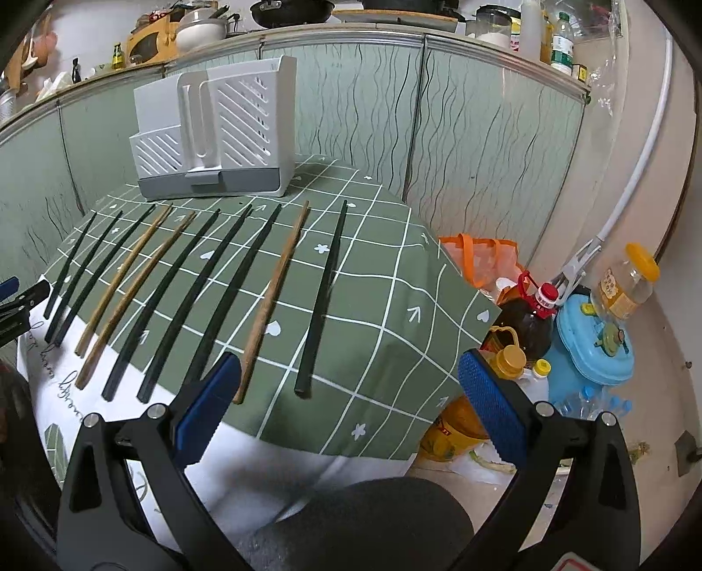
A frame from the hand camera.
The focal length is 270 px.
(1) Distance from the green checked tablecloth located at 395,272 to the brown chopstick located at 272,299?
Solution: About 4.0 inches.
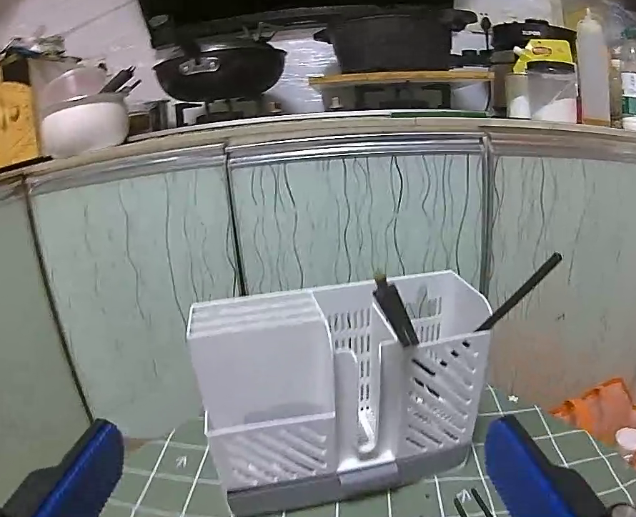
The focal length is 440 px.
(2) Distance from the wok located at 223,66 to the white slotted utensil holder located at 337,386?
Solution: About 30.5 inches.
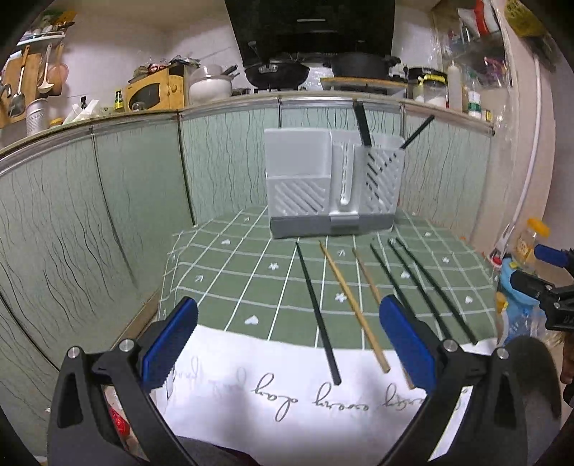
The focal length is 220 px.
(3) Distance from the white utensil holder located at 332,186 to the black chopstick located at 318,312?
Solution: About 8.2 inches.
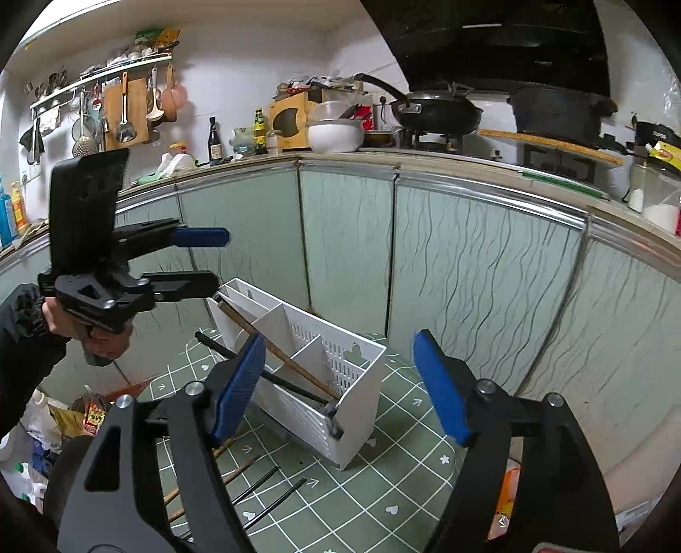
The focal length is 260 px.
(4) Distance from point 367,109 to the mat located at 383,489?
Solution: About 53.9 inches.
